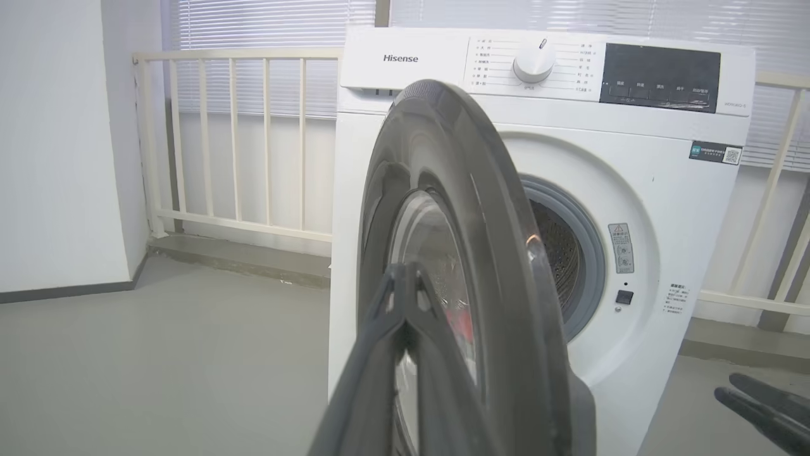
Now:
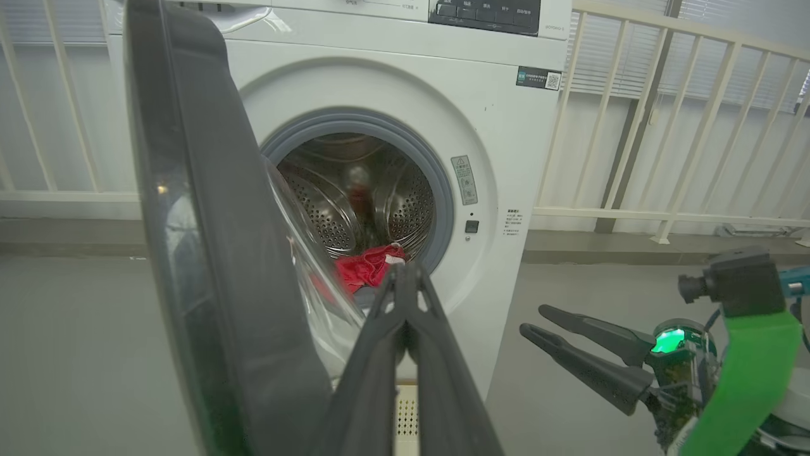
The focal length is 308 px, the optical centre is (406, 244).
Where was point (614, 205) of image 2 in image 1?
[787, 297]
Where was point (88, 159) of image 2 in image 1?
[267, 198]
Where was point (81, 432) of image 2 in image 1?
[226, 418]
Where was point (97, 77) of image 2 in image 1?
[287, 139]
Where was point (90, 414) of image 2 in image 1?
[234, 405]
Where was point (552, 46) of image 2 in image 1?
[731, 122]
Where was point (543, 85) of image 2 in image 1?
[720, 159]
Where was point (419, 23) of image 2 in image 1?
[590, 103]
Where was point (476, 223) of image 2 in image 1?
[629, 294]
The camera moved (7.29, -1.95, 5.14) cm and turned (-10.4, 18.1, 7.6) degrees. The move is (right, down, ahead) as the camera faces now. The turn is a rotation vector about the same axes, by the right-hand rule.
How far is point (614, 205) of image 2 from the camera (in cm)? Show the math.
Match in image 1: (787, 297)
Lens distortion: too large to triangulate
Estimated depth ≈ 159.4 cm
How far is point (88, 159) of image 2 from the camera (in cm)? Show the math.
Match in image 1: (267, 198)
Lens distortion: too large to triangulate
Estimated depth ≈ 112.7 cm
